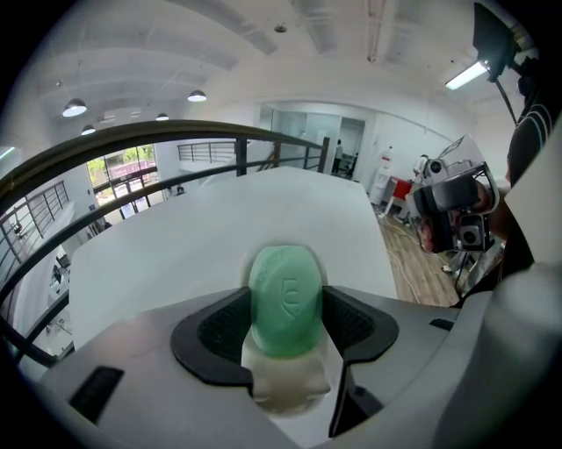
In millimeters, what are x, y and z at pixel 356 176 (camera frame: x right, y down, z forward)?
(3143, -2058, 5161)

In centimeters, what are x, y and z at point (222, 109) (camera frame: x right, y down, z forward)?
(-238.3, -452.7, 397.6)

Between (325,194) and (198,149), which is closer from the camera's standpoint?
(325,194)

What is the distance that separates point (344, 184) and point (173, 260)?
0.877 metres

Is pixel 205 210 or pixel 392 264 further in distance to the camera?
pixel 392 264

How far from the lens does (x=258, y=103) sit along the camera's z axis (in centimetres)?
343.8

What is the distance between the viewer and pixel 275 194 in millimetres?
492

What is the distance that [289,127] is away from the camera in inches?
202.03

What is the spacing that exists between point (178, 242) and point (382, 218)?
3.147 m

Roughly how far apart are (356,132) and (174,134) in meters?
6.887

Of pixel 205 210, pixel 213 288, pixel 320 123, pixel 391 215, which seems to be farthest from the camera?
pixel 320 123

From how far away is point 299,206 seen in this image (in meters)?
0.418

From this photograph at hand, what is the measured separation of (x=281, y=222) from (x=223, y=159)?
610.6 centimetres

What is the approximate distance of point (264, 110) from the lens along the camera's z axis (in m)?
4.726

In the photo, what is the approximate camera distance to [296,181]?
0.679 m

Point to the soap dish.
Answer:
(283, 379)

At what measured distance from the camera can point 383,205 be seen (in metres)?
3.146

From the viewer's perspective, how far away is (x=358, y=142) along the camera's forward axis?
16.705 ft
